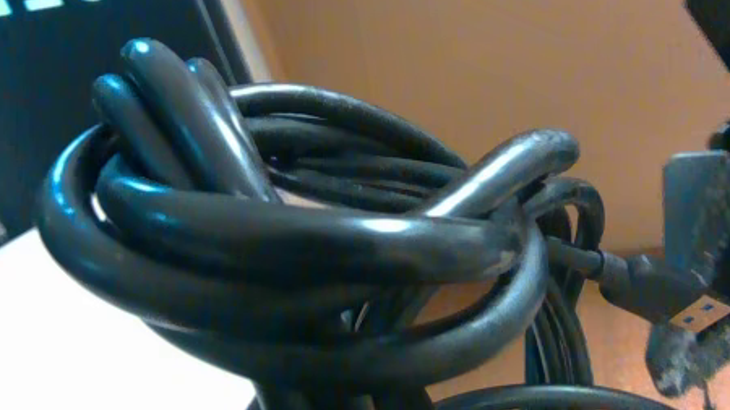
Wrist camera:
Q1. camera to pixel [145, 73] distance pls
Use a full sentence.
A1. Pixel [145, 73] has a depth from the camera of 7.8 centimeters.

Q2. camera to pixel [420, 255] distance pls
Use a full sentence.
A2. Pixel [420, 255] has a depth from the camera of 6.3 centimeters.

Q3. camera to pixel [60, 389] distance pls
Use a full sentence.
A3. Pixel [60, 389] has a depth from the camera of 53.1 centimeters.

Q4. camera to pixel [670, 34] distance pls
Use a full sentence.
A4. Pixel [670, 34] has a depth from the camera of 71.6 centimeters.

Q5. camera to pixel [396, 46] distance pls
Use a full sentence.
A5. Pixel [396, 46] has a depth from the camera of 85.6 centimeters.

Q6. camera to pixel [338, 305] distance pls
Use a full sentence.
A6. Pixel [338, 305] has a depth from the camera of 6.4 centimeters.

